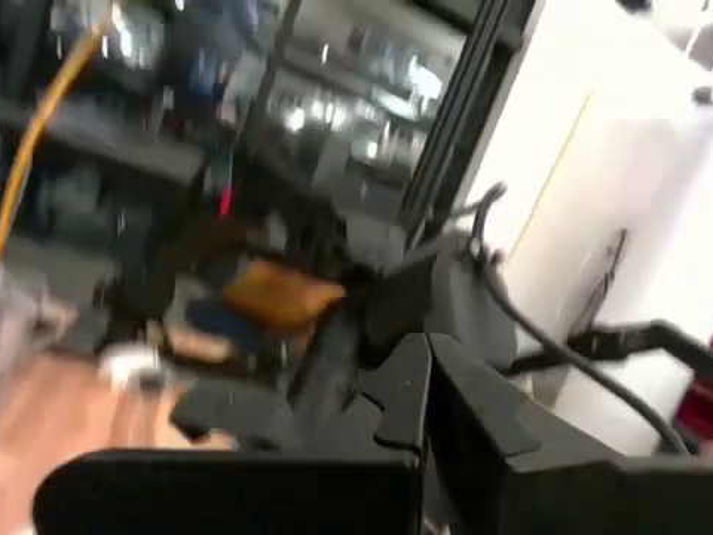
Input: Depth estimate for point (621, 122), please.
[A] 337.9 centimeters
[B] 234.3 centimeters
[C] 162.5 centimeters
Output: A
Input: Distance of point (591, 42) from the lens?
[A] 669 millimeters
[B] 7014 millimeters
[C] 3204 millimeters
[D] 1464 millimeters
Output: C
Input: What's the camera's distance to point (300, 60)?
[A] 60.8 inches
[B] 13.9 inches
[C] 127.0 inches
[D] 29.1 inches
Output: C
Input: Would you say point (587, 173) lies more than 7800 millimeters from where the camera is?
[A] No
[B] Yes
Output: A
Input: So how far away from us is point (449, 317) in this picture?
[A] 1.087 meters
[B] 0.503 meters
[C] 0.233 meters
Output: C
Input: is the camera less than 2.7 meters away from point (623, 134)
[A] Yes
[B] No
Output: B
